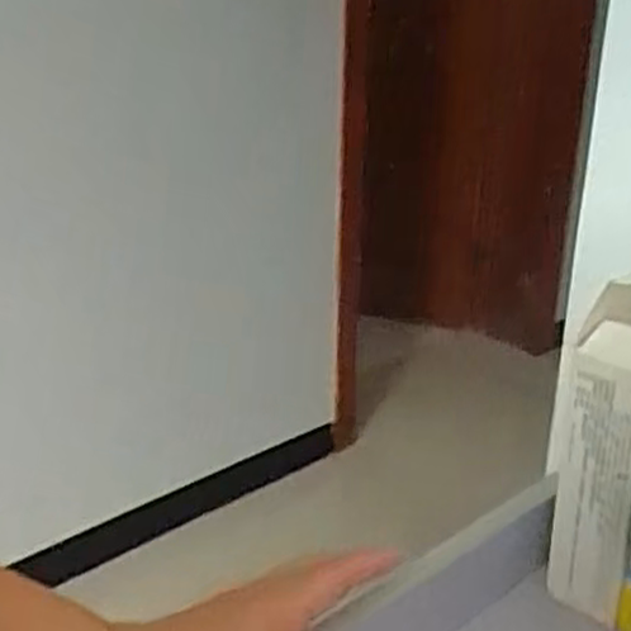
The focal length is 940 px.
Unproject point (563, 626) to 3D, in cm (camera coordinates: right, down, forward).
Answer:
(13.5, 16.9, 50.2)

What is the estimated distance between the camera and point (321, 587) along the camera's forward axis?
1.387 feet

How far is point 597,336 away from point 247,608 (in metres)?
0.22

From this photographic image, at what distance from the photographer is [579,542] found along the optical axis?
1.633ft

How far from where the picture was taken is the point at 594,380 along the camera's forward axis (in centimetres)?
46.1

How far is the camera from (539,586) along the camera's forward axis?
537mm

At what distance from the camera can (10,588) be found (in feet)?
1.21

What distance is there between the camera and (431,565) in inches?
18.50

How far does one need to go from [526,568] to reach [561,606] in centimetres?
3.2

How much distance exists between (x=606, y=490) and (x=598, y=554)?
42 millimetres

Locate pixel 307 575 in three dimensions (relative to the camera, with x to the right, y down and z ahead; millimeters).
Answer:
(-4, 119, 427)

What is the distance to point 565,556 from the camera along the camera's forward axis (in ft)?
1.67

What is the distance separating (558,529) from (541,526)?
2.3 centimetres

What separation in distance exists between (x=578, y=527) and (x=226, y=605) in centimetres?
20.5

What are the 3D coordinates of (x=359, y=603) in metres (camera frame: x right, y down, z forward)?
(0.021, 0.136, 0.441)

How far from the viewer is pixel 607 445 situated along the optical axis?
0.46m

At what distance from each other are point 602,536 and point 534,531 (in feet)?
0.19

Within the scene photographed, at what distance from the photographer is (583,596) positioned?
50.3 centimetres
